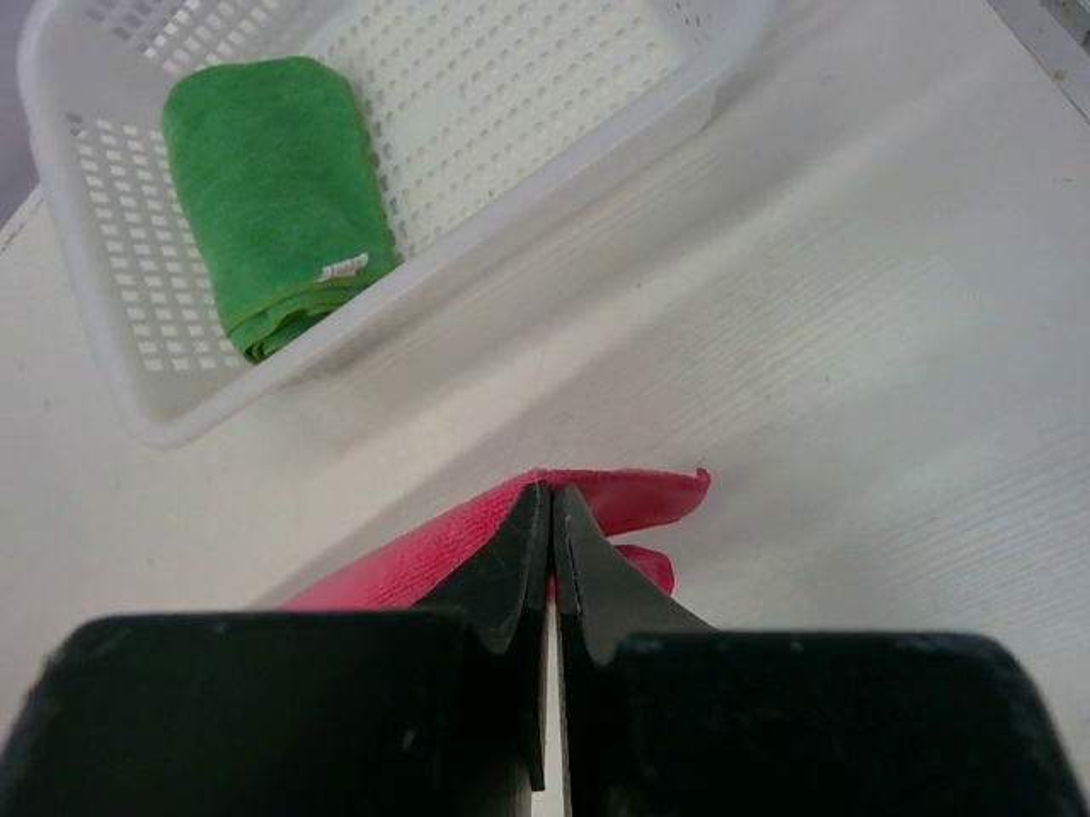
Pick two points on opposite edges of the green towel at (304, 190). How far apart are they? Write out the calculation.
Actual size ≈ 10.0 cm
Edges: (192, 228), (372, 168)
Apparent size = √((372 - 192)² + (228 - 168)²) = 190 px
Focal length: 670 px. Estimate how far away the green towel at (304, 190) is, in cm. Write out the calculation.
Distance from the camera = focal length × actual size / apparent size = 670 × 10.0 / 190 = 35.3 cm
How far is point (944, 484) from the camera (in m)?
0.274
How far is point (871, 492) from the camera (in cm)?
28.5
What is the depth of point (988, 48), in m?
0.268
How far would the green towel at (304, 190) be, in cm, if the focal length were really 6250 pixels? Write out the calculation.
Distance from the camera = focal length × actual size / apparent size = 6250 × 10.0 / 190 = 328.9 cm
